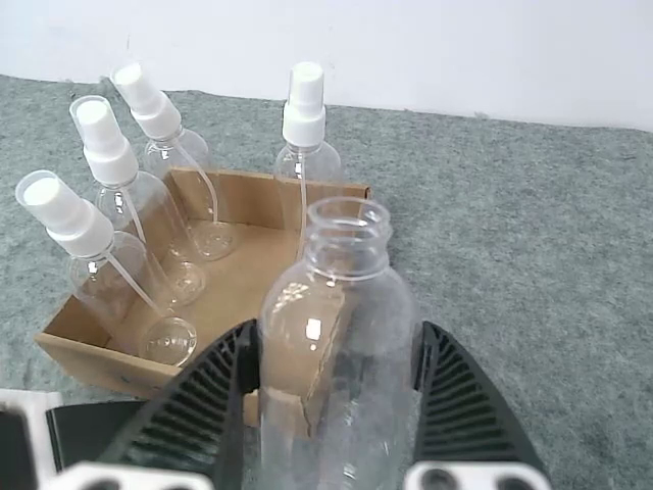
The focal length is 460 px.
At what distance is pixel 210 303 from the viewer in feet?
1.042

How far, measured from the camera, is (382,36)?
1.415ft

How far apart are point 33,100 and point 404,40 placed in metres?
0.434

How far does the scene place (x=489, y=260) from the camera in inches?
12.83

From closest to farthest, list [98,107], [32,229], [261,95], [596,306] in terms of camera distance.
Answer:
[98,107] → [596,306] → [32,229] → [261,95]

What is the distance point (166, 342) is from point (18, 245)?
171 millimetres

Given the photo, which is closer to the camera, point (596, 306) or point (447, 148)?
point (596, 306)

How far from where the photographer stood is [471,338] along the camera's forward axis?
0.288 meters

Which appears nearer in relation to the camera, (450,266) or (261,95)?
(450,266)

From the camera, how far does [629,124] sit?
0.461m

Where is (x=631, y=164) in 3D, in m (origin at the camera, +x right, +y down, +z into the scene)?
(0.253, -0.070, 0.396)

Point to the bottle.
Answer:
(336,307)

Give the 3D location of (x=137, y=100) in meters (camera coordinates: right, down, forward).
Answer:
(-0.106, -0.078, 0.246)

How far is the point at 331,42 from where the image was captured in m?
0.451

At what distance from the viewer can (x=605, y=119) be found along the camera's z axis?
1.509ft

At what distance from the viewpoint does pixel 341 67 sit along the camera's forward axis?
0.469m

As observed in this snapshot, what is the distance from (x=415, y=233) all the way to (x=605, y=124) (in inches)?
10.46

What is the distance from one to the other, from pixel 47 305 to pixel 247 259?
14.5 centimetres
